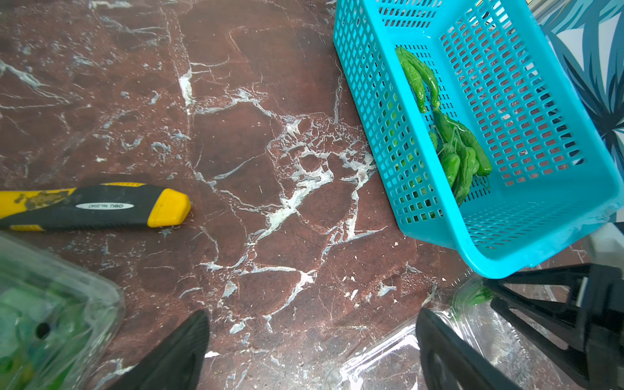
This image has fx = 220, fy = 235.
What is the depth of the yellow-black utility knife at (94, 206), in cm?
16.4
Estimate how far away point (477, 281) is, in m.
0.279
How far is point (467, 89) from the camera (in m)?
0.348
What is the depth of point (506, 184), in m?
0.322
